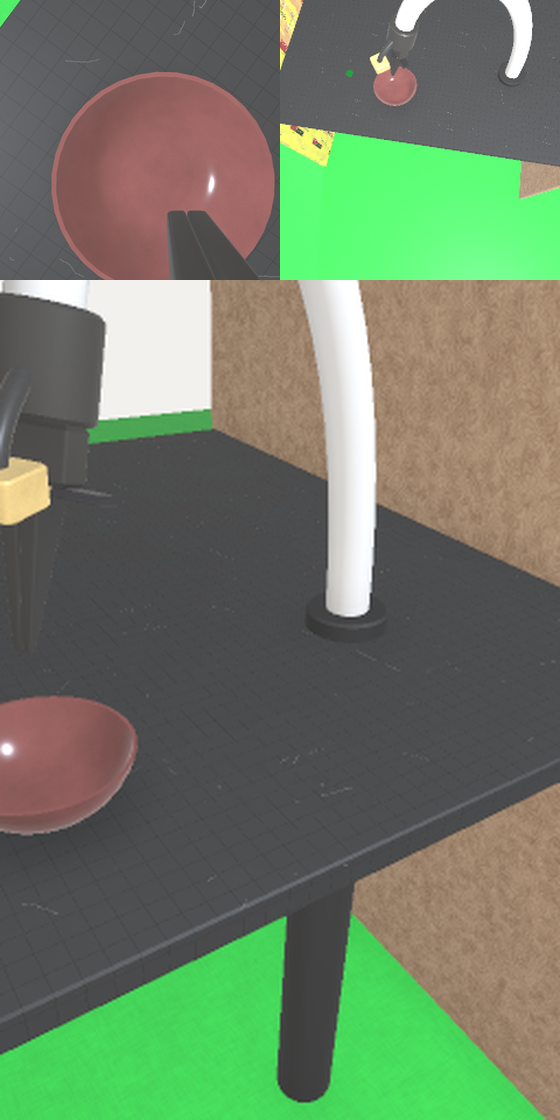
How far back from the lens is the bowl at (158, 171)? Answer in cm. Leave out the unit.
23.2
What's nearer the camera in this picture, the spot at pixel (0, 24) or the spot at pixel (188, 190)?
spot at pixel (188, 190)
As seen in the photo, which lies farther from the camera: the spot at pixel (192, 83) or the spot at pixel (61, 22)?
spot at pixel (61, 22)
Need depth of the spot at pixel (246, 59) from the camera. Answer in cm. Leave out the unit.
24.0
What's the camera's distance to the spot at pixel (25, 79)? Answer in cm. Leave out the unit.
23.0
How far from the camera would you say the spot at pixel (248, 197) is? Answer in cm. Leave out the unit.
20.9
